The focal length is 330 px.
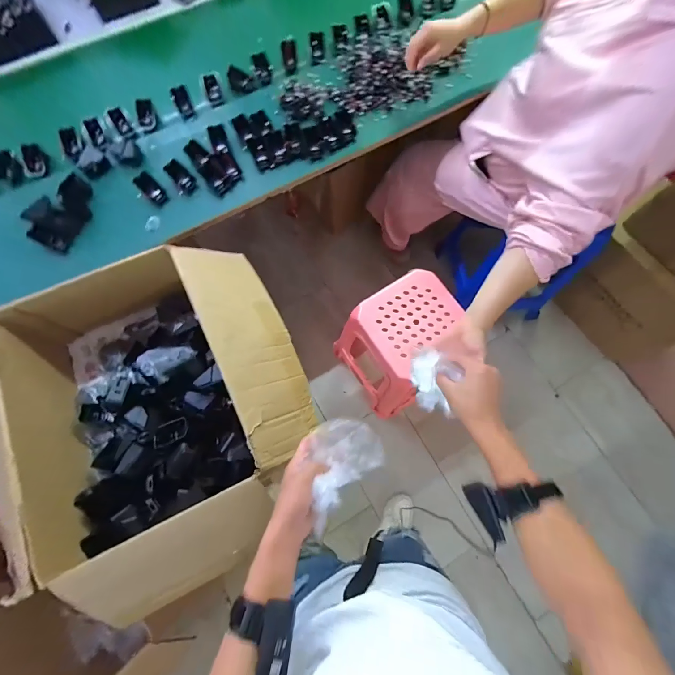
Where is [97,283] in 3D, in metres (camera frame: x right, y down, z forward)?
(-0.531, -0.119, 0.735)

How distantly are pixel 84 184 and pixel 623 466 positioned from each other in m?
1.972

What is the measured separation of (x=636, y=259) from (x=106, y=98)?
1.884 m

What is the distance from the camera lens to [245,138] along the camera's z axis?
0.839m

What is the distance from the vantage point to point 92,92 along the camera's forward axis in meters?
1.067

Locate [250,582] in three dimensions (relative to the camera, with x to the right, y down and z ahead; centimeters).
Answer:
(-10.5, 29.5, 40.0)

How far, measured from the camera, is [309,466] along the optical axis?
461 millimetres

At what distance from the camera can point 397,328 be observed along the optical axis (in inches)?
38.61

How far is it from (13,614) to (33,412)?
0.663 meters

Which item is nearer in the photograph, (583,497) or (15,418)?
(15,418)

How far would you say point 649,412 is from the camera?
1305 millimetres

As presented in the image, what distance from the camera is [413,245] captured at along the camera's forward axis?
1574mm

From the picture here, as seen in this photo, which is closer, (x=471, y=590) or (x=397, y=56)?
(x=397, y=56)

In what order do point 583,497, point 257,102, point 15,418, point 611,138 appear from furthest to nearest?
point 583,497 > point 257,102 > point 15,418 > point 611,138

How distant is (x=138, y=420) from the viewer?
2.417ft

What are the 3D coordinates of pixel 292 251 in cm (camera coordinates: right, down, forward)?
(-20.6, -38.8, 150.4)

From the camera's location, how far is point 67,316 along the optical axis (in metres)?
0.741

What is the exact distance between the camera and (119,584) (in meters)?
0.529

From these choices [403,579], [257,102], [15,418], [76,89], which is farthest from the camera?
[76,89]

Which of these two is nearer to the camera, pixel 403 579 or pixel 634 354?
pixel 403 579

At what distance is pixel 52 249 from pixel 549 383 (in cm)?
167.8

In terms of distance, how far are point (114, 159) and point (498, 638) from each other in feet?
5.542

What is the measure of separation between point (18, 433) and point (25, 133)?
938mm
